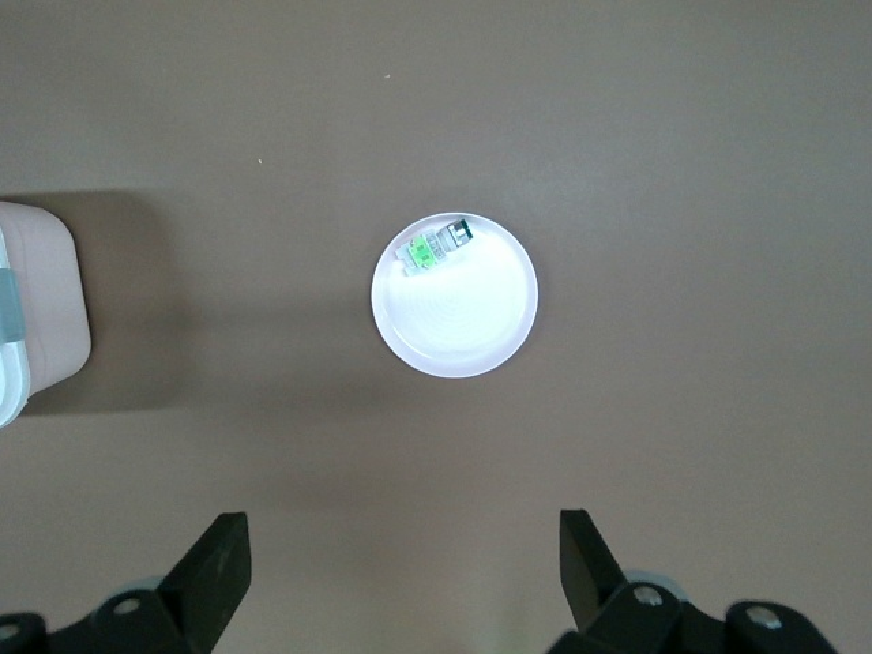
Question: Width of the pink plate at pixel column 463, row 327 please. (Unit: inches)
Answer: About 7.4 inches, judging by the image.

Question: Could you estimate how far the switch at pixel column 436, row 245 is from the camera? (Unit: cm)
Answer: 56.7 centimeters.

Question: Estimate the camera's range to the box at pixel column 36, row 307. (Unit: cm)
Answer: Estimated at 51.2 centimeters.

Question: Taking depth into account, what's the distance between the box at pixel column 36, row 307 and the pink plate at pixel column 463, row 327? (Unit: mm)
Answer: It comes to 435 millimeters.

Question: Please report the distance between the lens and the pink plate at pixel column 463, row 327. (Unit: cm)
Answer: About 60.8 centimeters.

